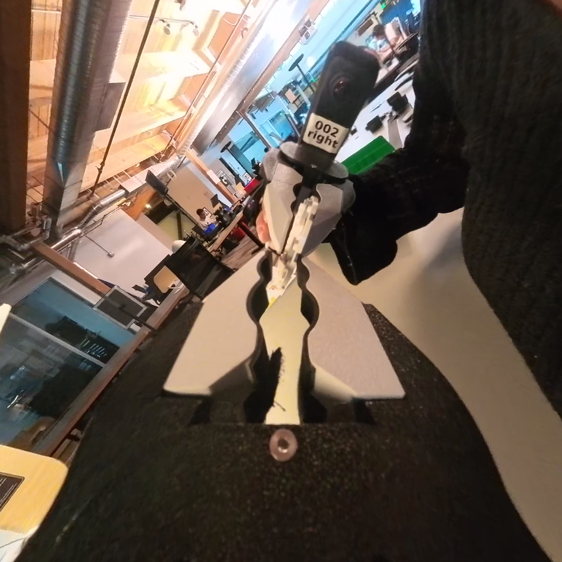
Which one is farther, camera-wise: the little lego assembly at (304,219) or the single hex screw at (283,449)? The little lego assembly
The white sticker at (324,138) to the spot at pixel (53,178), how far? About 4.5 m
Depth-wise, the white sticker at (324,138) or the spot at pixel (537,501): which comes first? The spot at pixel (537,501)
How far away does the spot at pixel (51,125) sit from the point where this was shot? About 2.6 m
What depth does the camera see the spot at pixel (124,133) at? About 4.5 m
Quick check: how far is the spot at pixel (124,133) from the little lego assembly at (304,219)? About 6.0 m
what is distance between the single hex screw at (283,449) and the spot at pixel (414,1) About 6.6 m
